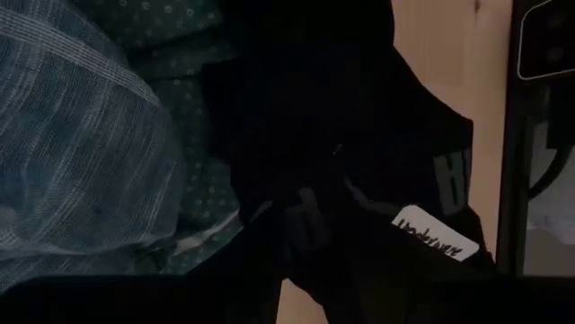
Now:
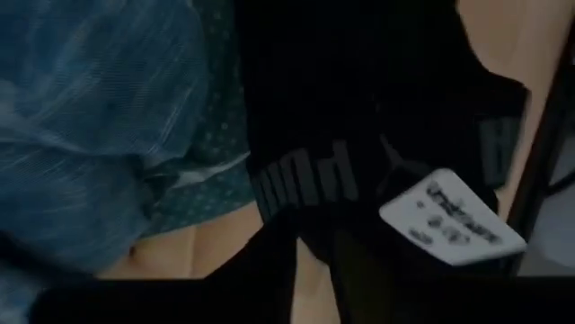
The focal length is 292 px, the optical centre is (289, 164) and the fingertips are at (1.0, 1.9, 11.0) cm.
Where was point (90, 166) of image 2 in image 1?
[89, 262]
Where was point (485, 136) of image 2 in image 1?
[437, 171]
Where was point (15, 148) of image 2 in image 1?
[19, 263]
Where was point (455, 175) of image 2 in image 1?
[420, 210]
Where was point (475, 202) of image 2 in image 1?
[440, 227]
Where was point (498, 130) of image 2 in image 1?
[449, 165]
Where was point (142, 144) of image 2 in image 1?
[133, 235]
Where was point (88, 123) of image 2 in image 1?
[81, 231]
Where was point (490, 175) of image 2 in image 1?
[448, 207]
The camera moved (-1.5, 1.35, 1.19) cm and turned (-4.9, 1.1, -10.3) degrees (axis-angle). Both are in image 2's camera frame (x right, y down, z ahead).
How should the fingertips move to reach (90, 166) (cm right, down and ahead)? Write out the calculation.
Match in image 1: (89, 262)
Lens distortion: small
Corrected for the turn = (89, 262) rotated by (4.9, -1.1, 10.3) degrees = (73, 199)
Disparity in y = 199 - 166 = 33 px
Pixels from centre = 199 - 164 = 35 px
Depth = (focal length * move down - pixels from centre * move ahead) / disparity = (292 * 1.35 - 35 * 1.19) / 33 = (394.2 - 41.65) / 33 = 352.55 / 33 = 10.7 cm
Right of the camera = (x - centre x) * depth / focal length = (90 - 289) * 10.7 / 292 = -7.3 cm
Down from the camera = (y - centre y) * depth / focal length = (166 - 164) * 10.7 / 292 = 0.1 cm
Offset = (right, down, depth) - fingertips = (-7.3, 0.1, 10.7) - (1.0, 1.9, 11.0) = (-8.3, -1.8, -0.3) cm
Between the fingers? no
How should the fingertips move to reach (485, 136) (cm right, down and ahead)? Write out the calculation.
Match in image 1: (437, 171)
Lens distortion: small
Corrected for the turn = (437, 171) rotated by (4.9, -1.1, 10.3) degrees = (428, 172)
Disparity in x = 428 - 485 = -57 px
Pixels from centre = 428 - 289 = 139 px
Depth = (focal length * move right - pixels from centre * move ahead) / disparity = (292 * (-1.5) - 139 * 1.19) / (-57) = (-438 - 165.41) / (-57) = -603.41 / (-57) = 10.6 cm
Right of the camera = (x - centre x) * depth / focal length = (485 - 289) * 10.6 / 292 = 7.1 cm
Down from the camera = (y - centre y) * depth / focal length = (136 - 164) * 10.6 / 292 = -1.0 cm
Offset = (right, down, depth) - fingertips = (7.1, -1.0, 10.6) - (1.0, 1.9, 11.0) = (6.1, -2.9, -0.4) cm
Between the fingers? no
